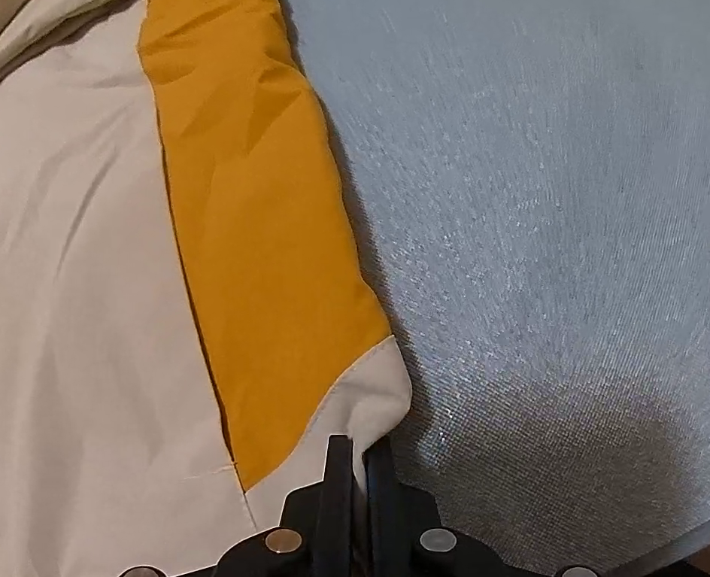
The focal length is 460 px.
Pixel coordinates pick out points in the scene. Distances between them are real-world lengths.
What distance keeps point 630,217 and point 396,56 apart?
13.1cm

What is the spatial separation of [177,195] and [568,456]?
180mm

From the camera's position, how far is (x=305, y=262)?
14.9 centimetres

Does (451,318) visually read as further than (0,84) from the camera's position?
No

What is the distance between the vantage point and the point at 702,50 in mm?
190

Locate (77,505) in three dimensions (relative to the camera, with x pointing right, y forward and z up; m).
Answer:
(-0.104, 0.137, -0.079)

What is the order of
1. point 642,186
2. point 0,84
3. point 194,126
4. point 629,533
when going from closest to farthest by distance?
point 629,533, point 642,186, point 194,126, point 0,84

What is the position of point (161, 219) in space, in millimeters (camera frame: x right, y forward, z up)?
(-82, 184, 30)

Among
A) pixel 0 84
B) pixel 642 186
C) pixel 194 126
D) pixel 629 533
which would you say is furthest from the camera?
pixel 0 84

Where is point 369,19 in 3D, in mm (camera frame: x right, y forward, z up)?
(8, 221, 146)

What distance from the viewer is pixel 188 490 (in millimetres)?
132

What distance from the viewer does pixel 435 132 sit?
187 mm

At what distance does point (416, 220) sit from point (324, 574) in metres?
0.132

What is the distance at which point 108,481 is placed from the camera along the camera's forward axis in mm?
139

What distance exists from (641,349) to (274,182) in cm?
14.8

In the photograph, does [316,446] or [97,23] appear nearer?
[316,446]

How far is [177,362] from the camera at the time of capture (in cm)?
15.5

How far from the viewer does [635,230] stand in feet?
0.524

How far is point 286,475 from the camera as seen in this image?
122 mm

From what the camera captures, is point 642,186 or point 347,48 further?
point 347,48

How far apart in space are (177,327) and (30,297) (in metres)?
0.093

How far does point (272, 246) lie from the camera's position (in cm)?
15.5

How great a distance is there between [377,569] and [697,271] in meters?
0.167
